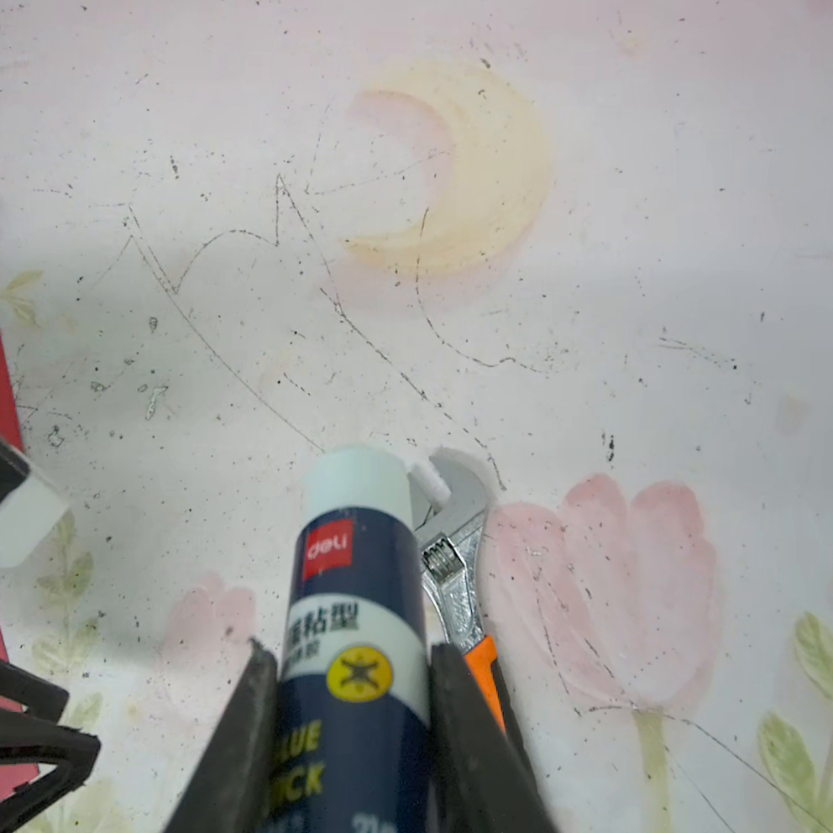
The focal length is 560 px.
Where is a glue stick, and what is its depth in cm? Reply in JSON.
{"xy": [350, 773], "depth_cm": 6.9}
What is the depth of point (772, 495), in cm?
27.3
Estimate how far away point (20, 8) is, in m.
0.476
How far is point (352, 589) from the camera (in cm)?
9.3
